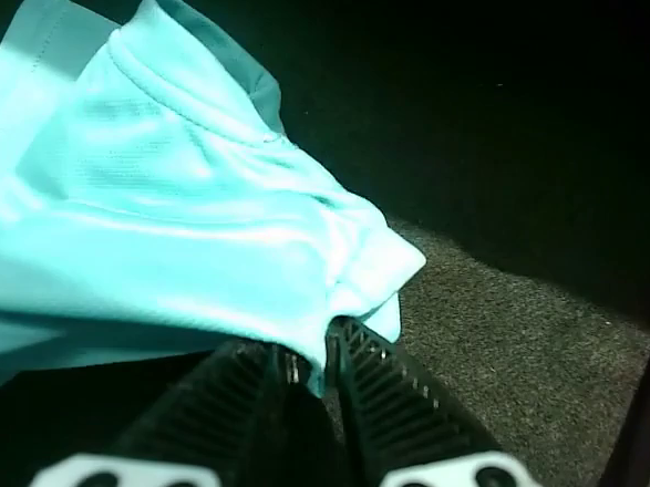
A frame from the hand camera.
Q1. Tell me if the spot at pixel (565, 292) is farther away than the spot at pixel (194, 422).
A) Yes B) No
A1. A)

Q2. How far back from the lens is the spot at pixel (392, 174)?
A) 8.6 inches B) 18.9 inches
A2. A)

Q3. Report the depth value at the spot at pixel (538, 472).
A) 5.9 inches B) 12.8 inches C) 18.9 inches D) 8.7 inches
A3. D)

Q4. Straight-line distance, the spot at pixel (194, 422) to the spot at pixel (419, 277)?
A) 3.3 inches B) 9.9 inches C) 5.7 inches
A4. C)

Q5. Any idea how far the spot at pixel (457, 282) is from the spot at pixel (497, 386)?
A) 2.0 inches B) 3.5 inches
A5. A)

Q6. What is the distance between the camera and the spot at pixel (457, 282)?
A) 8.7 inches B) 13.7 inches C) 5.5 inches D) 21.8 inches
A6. A)

